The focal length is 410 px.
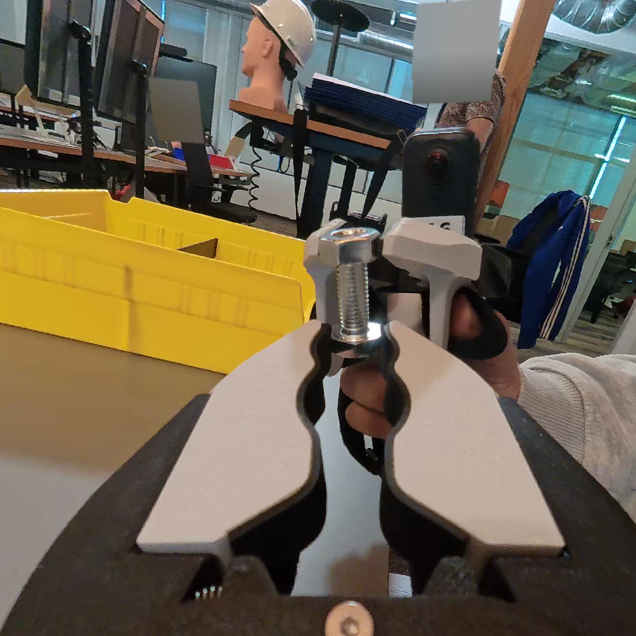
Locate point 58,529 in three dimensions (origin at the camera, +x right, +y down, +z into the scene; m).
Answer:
(-0.122, 0.103, 0.199)

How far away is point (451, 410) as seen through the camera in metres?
0.09

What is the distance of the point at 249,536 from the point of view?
0.207 feet

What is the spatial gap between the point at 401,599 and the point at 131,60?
155.5cm

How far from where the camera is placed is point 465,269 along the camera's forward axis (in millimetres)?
145

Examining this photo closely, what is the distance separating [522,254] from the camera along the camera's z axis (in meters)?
2.00

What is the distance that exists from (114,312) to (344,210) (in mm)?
2359

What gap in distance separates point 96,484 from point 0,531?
4.3 cm

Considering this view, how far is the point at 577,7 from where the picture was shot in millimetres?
3067

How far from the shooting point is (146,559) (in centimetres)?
6.2

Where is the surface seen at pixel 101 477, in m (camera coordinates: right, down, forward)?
(-0.119, 0.091, 0.234)

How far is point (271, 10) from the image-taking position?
1.54 m

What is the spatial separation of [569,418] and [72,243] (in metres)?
0.38

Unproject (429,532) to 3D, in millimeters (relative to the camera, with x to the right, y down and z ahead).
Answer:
(19, 36, 63)

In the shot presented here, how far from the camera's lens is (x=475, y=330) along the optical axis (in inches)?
6.50

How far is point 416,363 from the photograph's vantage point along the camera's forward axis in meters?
0.10

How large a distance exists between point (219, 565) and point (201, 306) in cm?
29.4
